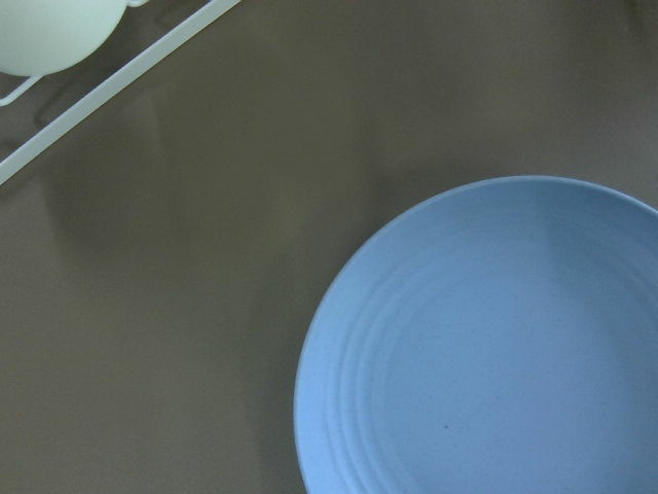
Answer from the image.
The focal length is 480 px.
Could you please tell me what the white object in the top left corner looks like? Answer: It is a rounded white object, only partly in view, beside a straight white bar.
Compute the depth of point (461, 205) in camera coordinates. Answer: ~0.235 m
Can you tell how far the plate @ (494, 351) is from the camera? Answer: ~0.250 m
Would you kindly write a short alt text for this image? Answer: A light blue plate with faint curved ridges rests on a plain surface, with part of a white object in the corner.
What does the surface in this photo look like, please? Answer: A plain, dull grey-brown surface.
